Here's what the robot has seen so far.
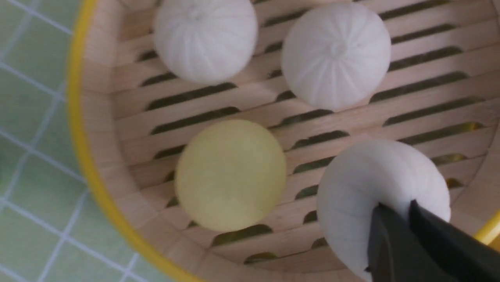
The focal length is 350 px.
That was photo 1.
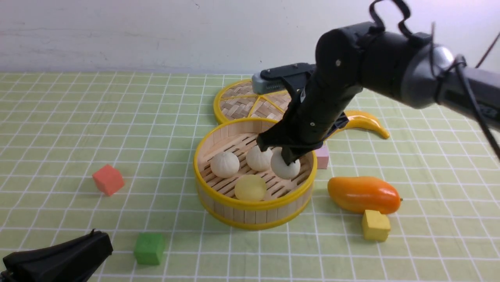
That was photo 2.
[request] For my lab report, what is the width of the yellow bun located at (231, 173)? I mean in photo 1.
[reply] 0.058 m
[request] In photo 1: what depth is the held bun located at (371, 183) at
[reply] 0.113 m
